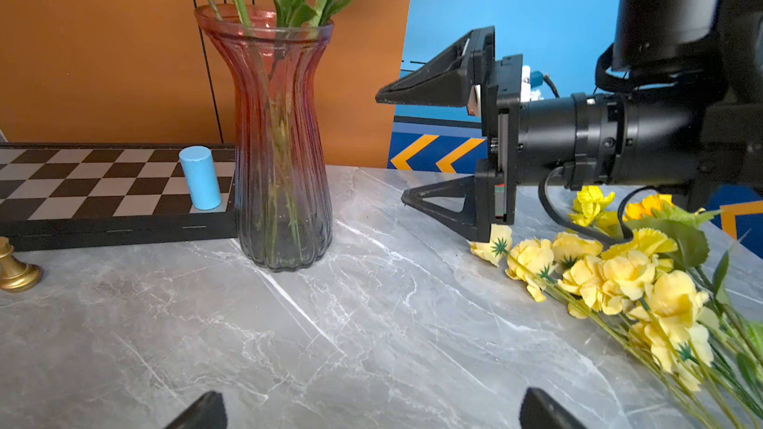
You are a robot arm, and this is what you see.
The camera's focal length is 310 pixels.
Q: Which edge of the photo, right or left, is the chessboard @ (54, 196) nearer to?
A: left
Q: Because of the chessboard @ (54, 196), which side of the frame is the safe lane, left or right?
A: right
Q: To get the small blue cylinder @ (198, 168) more centred, should the arm rotate the camera a bit right?
A: no
